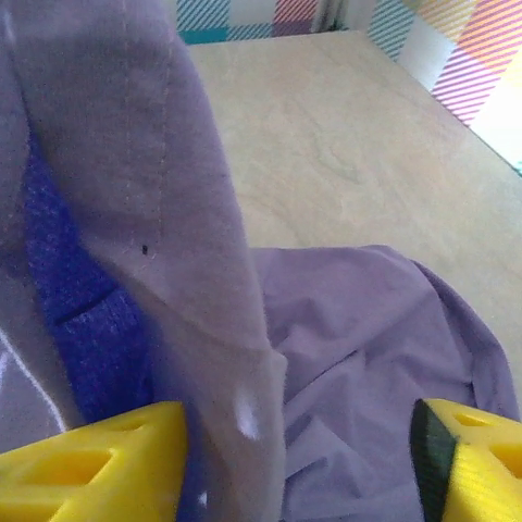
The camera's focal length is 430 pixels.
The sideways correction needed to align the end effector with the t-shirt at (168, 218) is 2.3 cm left.
